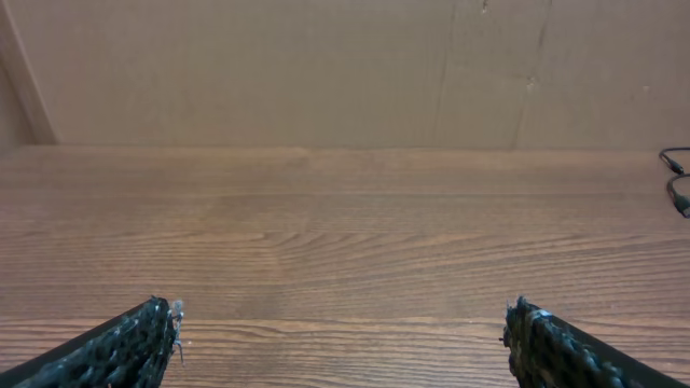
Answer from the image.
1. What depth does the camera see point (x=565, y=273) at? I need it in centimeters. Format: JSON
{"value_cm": 35.1}
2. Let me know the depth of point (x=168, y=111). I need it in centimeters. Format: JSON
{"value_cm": 59.5}
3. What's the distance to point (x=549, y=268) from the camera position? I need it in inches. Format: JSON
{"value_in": 14.1}
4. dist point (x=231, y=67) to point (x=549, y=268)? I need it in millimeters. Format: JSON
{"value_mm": 523}
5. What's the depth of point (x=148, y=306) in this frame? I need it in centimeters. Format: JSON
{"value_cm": 8.6}
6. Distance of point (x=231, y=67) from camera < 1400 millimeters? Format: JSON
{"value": true}
